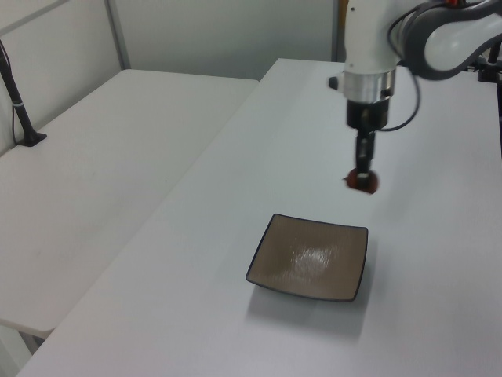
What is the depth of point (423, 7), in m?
0.764
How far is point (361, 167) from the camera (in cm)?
89.2
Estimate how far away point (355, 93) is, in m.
0.823
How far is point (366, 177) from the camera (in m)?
0.914
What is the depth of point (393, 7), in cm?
75.8
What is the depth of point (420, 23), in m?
0.697
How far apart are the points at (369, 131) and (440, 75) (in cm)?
16.8
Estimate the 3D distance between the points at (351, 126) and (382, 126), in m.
0.055
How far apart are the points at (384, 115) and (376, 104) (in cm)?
2.4
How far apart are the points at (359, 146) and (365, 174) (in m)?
0.070
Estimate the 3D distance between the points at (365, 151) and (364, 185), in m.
0.094
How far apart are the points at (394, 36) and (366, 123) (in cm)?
15.1
